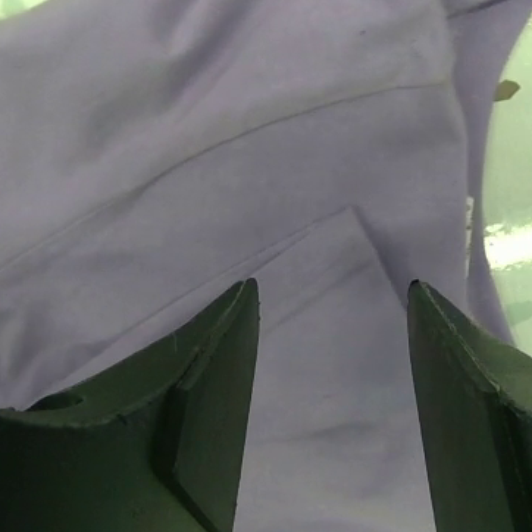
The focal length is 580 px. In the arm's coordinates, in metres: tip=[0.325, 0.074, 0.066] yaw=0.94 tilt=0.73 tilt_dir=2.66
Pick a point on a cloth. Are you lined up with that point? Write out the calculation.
Cloth: pixel (257, 100)
Spot straight below the gripper: (353, 252)
Error right in the picture ≈ -0.029 m
Error up in the picture ≈ 0.052 m
Picture right, in the arm's axes = (cos(yaw), sin(yaw)) = (cos(0.94), sin(0.94)) = (0.590, 0.808)
Picture up, in the arm's axes = (-sin(yaw), cos(yaw)) = (-0.808, 0.590)
Move = error right × picture right + error up × picture up = -0.029 × (0.590, 0.808) + 0.052 × (-0.808, 0.590) = (-0.059, 0.007) m
Target = tip + move = (0.325, 0.074) + (-0.059, 0.007) = (0.266, 0.081) m
Distance to move = √((-0.059)² + 0.007²) = 0.059 m
Lined up (within 0.02 m)? 0.059 ≥ 0.02, so no
